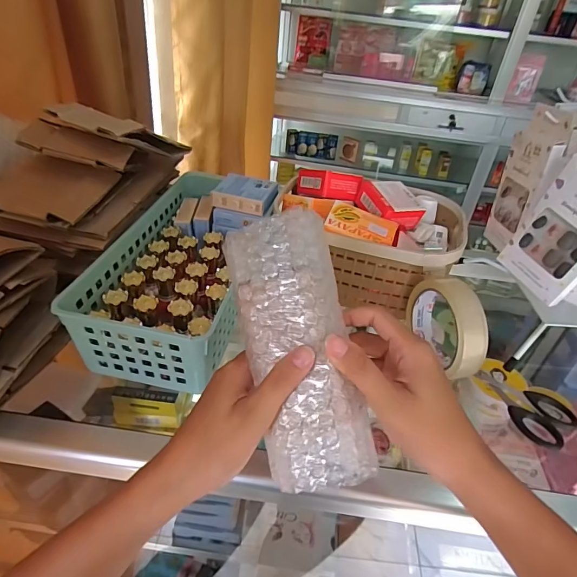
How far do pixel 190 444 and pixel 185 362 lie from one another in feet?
0.347

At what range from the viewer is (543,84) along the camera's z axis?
5.752 feet

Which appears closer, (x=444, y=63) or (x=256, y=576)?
(x=256, y=576)

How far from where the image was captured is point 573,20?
5.009 ft

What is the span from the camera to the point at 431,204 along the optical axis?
51.2 cm

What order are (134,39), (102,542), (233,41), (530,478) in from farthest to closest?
(233,41)
(134,39)
(530,478)
(102,542)

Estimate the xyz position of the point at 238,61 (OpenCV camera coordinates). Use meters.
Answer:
(-0.135, -0.609, 1.093)

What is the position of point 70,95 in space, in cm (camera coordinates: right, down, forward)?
(-35.4, -31.4, 66.1)

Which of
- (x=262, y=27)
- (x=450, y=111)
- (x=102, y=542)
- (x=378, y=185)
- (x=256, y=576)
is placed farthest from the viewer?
(x=450, y=111)

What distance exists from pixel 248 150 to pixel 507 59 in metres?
1.047

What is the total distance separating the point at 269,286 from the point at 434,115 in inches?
62.26

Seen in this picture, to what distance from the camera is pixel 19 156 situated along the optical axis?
45.6 centimetres

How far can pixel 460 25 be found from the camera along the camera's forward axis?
1.568 meters

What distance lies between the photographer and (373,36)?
5.829 ft

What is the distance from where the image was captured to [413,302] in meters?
0.426

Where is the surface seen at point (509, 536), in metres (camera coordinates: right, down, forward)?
(0.126, 0.141, 0.232)

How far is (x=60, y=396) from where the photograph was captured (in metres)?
0.567

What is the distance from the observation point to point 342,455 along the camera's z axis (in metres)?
0.245

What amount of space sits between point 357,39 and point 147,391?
1816 millimetres

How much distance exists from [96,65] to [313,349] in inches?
23.40

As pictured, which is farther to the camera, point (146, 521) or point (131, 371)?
point (131, 371)

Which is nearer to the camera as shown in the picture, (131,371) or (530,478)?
(131,371)

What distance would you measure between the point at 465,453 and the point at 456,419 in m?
0.019
